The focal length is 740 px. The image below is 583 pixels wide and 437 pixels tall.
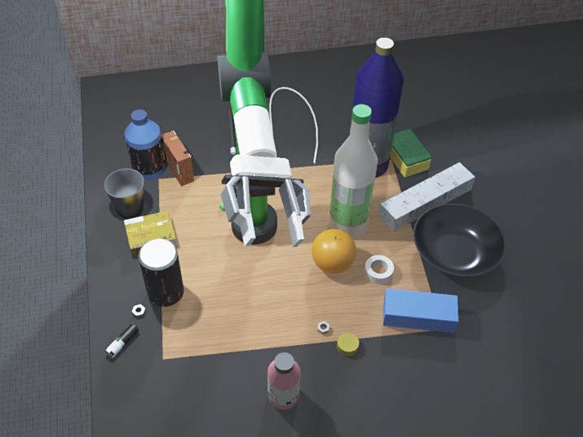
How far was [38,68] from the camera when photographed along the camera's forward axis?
8.969 ft

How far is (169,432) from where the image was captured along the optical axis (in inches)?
46.09

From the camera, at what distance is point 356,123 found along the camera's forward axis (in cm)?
121.6

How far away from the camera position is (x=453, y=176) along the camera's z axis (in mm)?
1473

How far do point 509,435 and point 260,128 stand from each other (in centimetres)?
63.1

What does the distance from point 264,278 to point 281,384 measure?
27.0cm

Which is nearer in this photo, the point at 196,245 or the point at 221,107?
the point at 196,245

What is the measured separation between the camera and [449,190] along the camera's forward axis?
4.757 ft

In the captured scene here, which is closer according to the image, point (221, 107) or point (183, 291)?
point (183, 291)

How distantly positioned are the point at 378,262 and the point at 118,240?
49.6cm

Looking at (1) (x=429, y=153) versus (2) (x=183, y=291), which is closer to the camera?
(2) (x=183, y=291)

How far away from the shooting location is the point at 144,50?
1681mm

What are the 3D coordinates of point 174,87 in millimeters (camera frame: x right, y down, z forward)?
(-269, -301, 1686)

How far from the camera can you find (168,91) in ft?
5.502

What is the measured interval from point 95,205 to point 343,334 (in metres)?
0.564

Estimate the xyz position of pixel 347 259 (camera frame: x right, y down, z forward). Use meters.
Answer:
(0.100, 0.074, 1.322)

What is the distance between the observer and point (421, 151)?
151.8 cm
